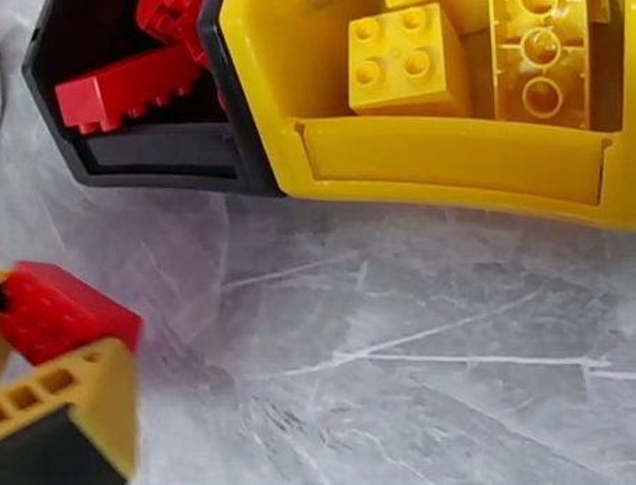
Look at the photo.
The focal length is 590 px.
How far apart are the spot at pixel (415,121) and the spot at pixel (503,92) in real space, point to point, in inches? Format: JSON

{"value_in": 1.4}

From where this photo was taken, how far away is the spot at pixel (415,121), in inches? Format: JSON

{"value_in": 6.4}

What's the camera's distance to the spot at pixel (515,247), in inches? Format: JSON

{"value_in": 7.4}

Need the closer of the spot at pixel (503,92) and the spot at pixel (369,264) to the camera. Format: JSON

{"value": "spot at pixel (503,92)"}

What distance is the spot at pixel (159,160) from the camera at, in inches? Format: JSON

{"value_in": 8.8}

